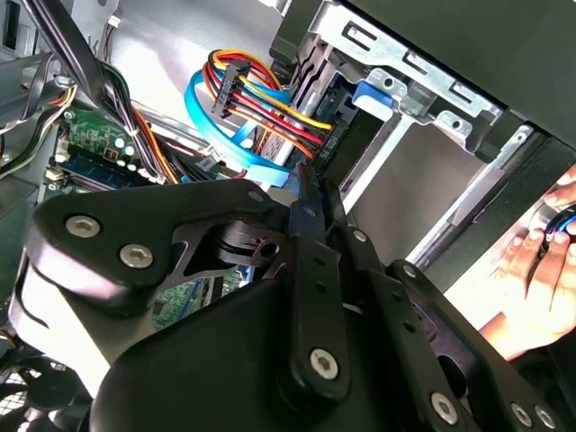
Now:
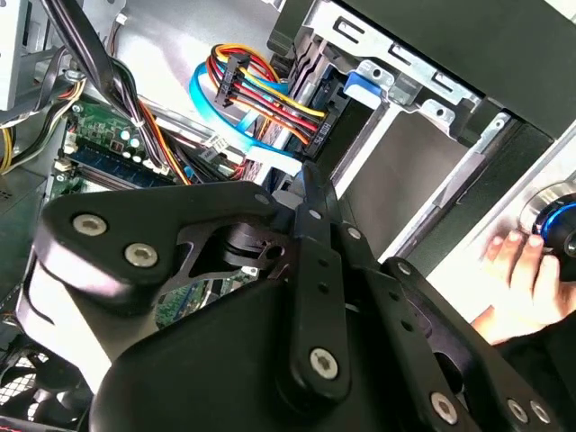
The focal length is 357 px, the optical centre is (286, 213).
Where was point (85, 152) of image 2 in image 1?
[77, 160]
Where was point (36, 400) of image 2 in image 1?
[27, 419]
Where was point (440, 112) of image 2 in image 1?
[456, 124]
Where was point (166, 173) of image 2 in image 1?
[161, 182]
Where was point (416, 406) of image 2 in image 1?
on the gripper
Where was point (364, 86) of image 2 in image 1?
[374, 97]
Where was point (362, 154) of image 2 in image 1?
[371, 168]
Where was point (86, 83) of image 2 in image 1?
[78, 89]
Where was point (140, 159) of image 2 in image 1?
[135, 168]
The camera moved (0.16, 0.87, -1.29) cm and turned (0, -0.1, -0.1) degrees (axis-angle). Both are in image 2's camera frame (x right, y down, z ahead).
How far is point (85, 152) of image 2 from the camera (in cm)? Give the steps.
In image 1: (77, 160)
Lens distortion: small
Corrected for the turn = (77, 160) rotated by (0, 0.1, 0.1) degrees = (78, 160)
Disparity in y = 160 − 152 = 8 px, too small to triangulate
Depth by eye ≈ 30.3 cm
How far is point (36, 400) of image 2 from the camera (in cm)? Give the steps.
In image 1: (27, 419)
Lens distortion: small
Corrected for the turn = (27, 419) rotated by (0, 0.1, 0.1) degrees = (28, 418)
Disparity in y = 418 − 400 = 18 px
Pixels from centre = 418 − 213 = 205 px
Depth = (focal length × move down − pixels from centre × move ahead) / disparity = (357 × 0.87 − 205 × (-1.29)) / 18 = (310.59 − (-264.45)) / 18 = 575.04 / 18 = 31.9 cm
